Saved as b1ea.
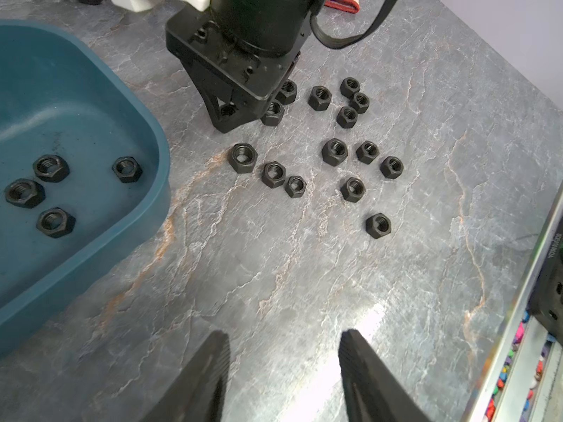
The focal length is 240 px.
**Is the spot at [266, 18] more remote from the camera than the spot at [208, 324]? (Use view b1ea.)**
No

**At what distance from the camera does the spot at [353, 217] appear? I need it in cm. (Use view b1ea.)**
24.0

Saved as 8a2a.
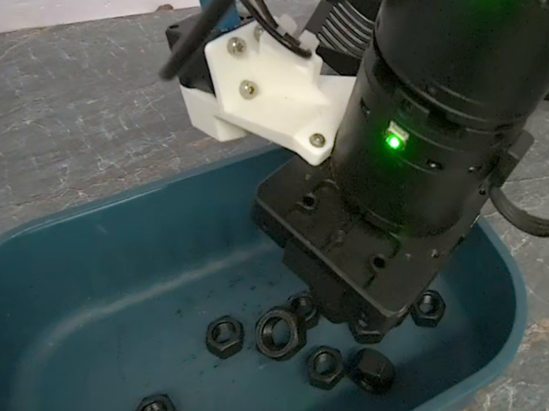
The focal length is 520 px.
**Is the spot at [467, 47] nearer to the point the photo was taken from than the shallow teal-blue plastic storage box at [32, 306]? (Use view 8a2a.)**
Yes

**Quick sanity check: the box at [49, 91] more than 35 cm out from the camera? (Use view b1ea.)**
No

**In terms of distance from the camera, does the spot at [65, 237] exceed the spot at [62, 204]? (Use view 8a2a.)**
No

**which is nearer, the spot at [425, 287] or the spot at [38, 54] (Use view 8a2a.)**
spot at [425, 287]

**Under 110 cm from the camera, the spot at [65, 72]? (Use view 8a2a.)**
Yes

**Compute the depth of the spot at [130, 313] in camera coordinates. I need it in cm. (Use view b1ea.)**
17.0

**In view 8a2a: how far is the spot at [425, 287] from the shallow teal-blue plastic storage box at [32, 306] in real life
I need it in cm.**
21.7

